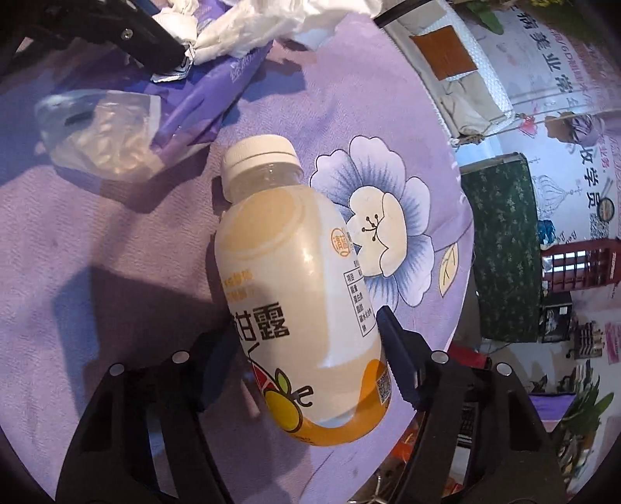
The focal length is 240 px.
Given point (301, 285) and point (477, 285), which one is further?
point (477, 285)

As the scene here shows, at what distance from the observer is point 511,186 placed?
1.369 m

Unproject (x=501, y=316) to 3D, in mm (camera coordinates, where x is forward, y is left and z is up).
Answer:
(1843, -1963, -668)

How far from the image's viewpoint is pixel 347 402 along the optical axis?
0.075 metres

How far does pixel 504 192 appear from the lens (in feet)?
4.710

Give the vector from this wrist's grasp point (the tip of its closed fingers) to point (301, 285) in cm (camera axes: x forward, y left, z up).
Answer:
(-4.8, 0.5, 2.5)

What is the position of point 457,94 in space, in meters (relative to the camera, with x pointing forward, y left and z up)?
(1.018, -0.881, 0.958)

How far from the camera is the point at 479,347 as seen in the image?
6.628 feet

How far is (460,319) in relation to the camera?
5.316 ft

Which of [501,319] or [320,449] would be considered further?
[501,319]

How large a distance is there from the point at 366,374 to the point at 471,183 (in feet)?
6.976

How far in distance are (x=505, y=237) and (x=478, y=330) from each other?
1.064 meters

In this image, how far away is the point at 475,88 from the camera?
982 millimetres

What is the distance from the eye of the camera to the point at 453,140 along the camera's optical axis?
0.941 meters

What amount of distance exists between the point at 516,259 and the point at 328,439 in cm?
234.1

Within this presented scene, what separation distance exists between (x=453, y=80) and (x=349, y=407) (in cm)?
176.7

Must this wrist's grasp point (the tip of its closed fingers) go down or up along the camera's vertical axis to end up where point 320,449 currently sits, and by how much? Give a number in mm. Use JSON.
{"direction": "down", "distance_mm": 119}

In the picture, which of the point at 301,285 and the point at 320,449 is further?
the point at 320,449

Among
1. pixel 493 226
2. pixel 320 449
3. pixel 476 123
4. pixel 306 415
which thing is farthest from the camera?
pixel 493 226

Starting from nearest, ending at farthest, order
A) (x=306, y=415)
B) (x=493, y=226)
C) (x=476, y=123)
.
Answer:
1. (x=306, y=415)
2. (x=476, y=123)
3. (x=493, y=226)

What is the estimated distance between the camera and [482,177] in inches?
60.50

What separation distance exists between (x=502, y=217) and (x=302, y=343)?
7.181ft

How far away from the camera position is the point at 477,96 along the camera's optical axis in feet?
3.248

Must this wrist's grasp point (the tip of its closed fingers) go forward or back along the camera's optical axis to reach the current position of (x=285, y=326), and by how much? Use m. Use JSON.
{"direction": "back", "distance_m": 0.051}

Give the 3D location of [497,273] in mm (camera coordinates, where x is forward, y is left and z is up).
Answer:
(1738, -1729, -199)

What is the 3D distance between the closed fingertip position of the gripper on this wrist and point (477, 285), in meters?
2.457
